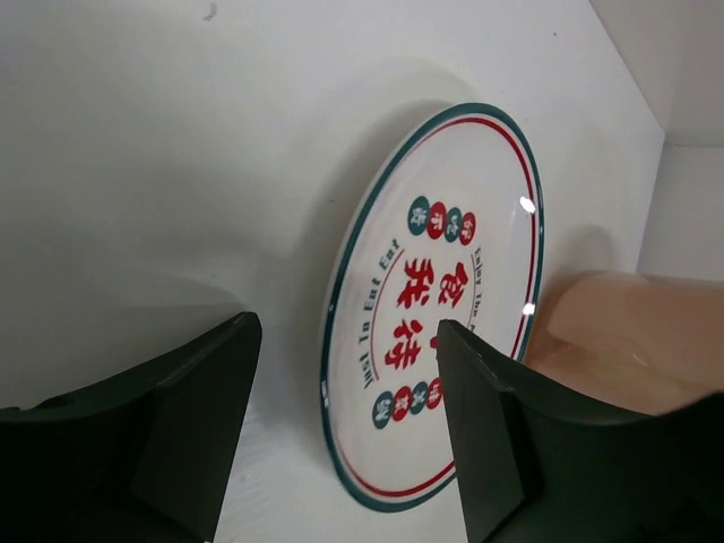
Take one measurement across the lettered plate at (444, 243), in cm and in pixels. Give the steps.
Physical span ≈ 18.5 cm
Edges: (379, 510), (480, 104)
Span in pixels = √((480 - 379)² + (510 - 104)²) = 418 px
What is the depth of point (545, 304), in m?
0.368
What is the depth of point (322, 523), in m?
0.204
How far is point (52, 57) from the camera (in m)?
0.096
